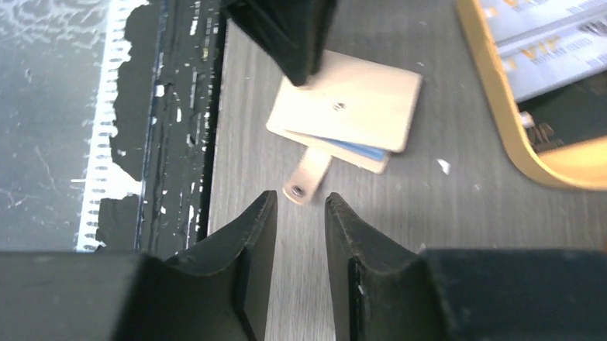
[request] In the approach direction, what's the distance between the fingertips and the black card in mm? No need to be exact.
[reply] About 89 mm
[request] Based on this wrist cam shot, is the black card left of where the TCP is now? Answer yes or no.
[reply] No
